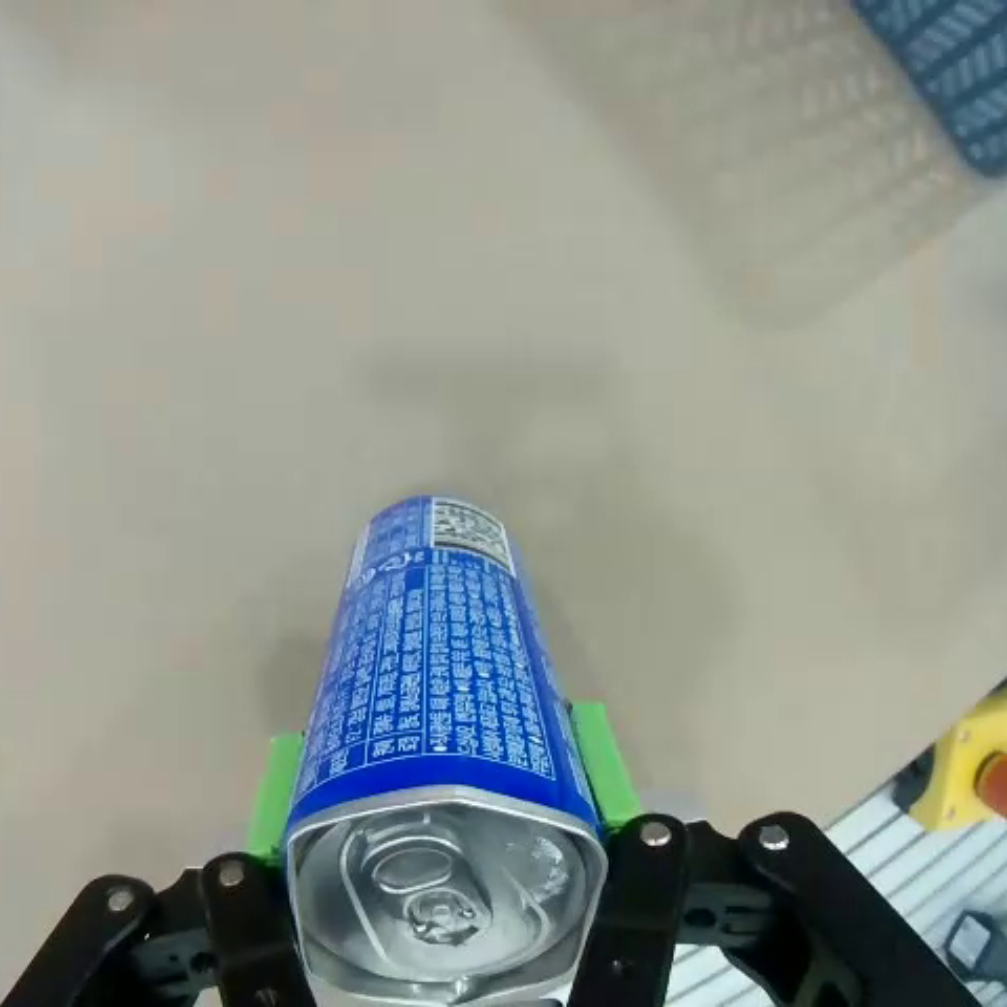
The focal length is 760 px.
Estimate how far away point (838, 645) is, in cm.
25.4
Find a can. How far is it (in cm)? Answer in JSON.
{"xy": [435, 672], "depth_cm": 12.4}
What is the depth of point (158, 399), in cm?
24.6
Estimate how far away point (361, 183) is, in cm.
23.9
